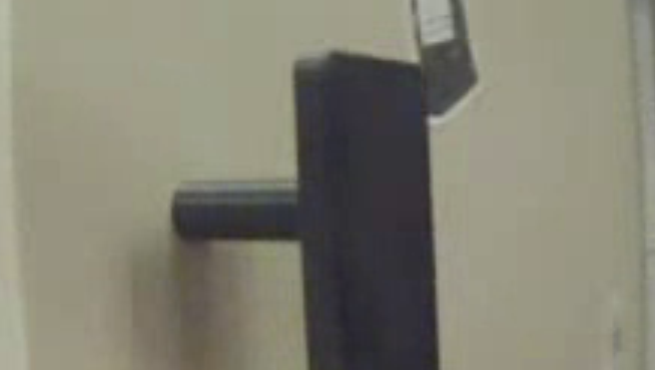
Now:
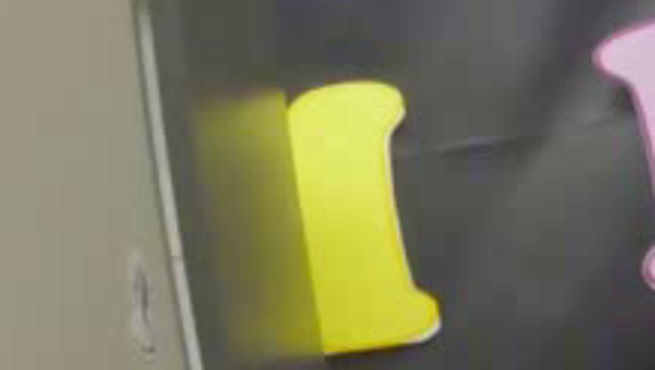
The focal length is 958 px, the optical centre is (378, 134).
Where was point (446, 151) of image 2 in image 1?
out of view
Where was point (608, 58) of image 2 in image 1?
out of view
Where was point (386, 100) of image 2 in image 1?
out of view
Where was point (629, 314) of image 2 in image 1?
out of view
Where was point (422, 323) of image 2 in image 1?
out of view
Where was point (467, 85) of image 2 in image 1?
out of view
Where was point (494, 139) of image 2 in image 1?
out of view
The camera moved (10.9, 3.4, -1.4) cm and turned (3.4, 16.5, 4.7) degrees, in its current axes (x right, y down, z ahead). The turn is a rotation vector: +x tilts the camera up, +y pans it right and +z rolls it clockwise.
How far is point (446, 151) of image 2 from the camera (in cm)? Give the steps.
Same point in image 1: out of view, so can't triangulate
Depth ≈ 94.9 cm
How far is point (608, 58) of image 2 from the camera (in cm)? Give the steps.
Same point in image 1: out of view, so can't triangulate
Depth ≈ 91.9 cm
